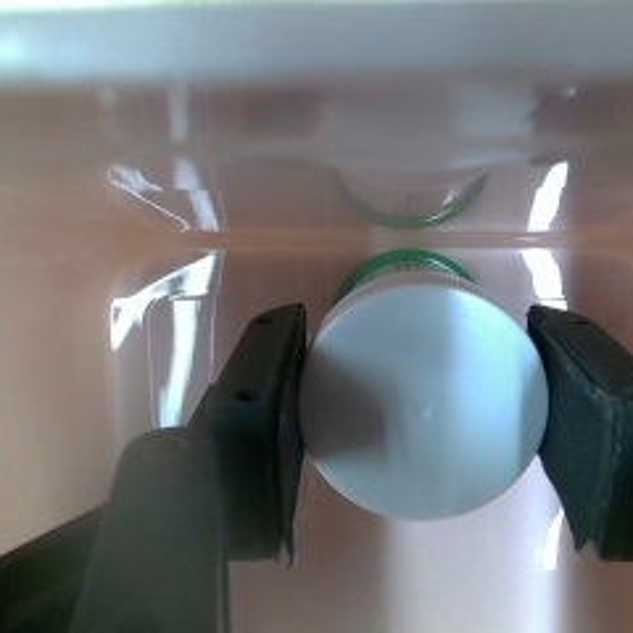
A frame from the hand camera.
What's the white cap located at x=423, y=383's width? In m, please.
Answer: 0.038 m.
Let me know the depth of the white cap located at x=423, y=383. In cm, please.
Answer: 8.4 cm.
